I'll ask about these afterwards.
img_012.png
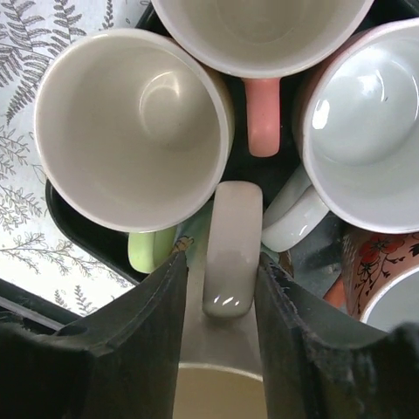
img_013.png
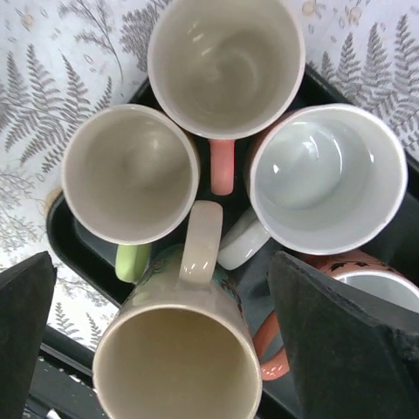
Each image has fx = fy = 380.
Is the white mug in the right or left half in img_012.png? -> Left.
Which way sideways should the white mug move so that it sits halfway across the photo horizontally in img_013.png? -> Left.
